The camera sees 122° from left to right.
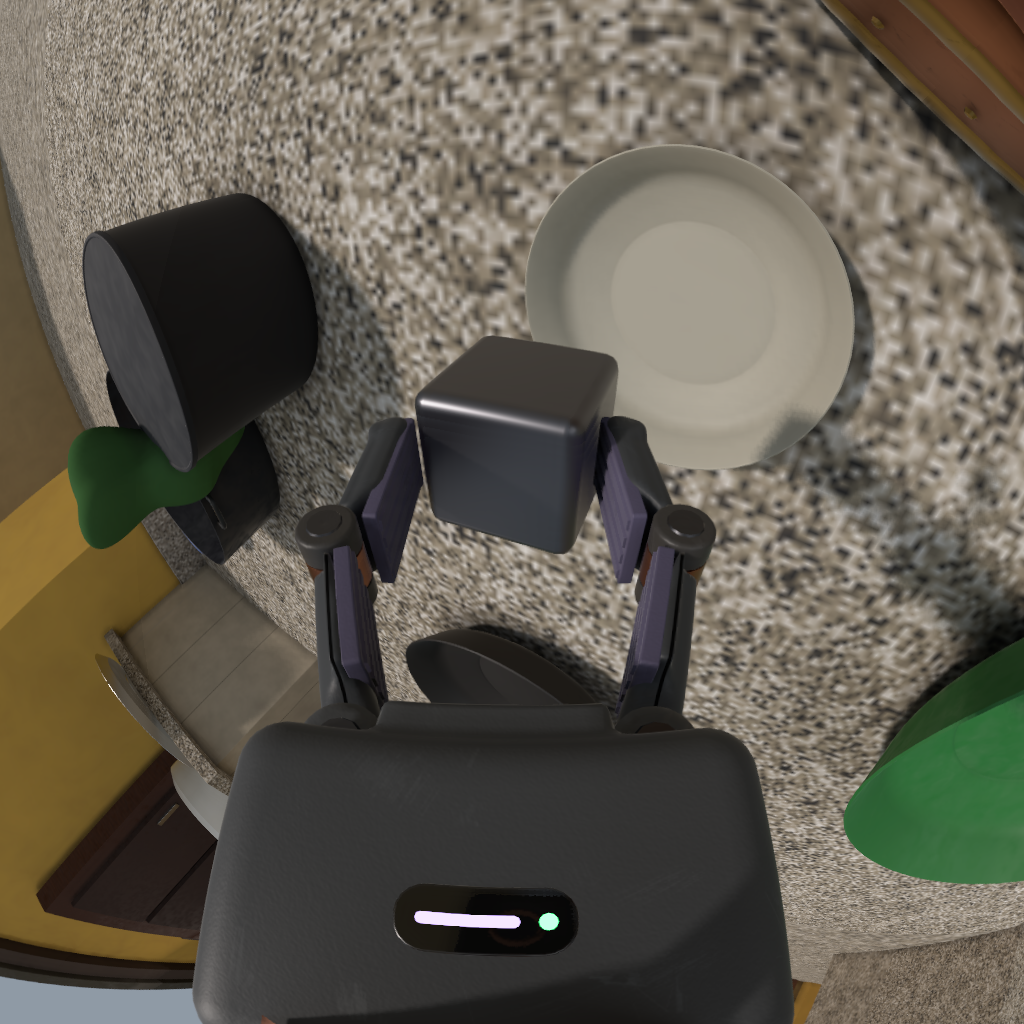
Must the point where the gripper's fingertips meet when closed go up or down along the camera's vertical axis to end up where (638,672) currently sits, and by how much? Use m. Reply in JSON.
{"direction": "down", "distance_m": 0.039}

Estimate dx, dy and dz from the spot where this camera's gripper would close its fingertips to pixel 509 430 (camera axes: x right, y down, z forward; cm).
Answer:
(0.1, -1.0, -1.4)

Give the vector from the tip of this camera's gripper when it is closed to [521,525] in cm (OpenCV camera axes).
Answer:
(0.4, 1.5, 0.7)

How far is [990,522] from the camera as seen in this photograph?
26.0 centimetres

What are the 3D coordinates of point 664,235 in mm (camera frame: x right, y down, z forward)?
(111, -202, 297)

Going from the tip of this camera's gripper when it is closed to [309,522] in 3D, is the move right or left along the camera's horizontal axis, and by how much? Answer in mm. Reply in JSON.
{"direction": "left", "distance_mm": 44}

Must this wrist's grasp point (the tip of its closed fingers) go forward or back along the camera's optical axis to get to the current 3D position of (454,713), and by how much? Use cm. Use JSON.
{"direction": "back", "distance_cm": 7.5}

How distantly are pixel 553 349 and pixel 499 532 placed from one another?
6.1cm

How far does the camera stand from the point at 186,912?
6.930 ft

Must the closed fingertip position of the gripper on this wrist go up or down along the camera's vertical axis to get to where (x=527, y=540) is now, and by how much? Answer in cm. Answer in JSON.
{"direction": "down", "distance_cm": 2.0}

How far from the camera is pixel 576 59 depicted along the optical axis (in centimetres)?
24.0

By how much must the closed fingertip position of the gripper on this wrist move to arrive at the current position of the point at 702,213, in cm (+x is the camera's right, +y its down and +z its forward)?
(13.4, -19.7, 13.5)

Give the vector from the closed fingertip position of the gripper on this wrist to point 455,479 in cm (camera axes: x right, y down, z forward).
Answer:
(-1.5, 0.1, 0.6)

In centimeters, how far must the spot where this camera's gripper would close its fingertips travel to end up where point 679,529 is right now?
5.5

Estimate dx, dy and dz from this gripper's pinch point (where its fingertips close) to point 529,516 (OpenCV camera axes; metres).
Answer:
(0.007, 0.012, 0.004)

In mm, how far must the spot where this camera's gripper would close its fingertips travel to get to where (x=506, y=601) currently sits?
597

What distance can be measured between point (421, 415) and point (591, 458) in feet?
0.16

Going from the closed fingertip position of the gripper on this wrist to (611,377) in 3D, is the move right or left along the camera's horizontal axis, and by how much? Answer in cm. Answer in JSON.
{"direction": "right", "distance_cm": 3.2}

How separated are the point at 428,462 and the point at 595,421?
0.05 m

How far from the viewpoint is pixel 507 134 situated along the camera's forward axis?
0.31 meters
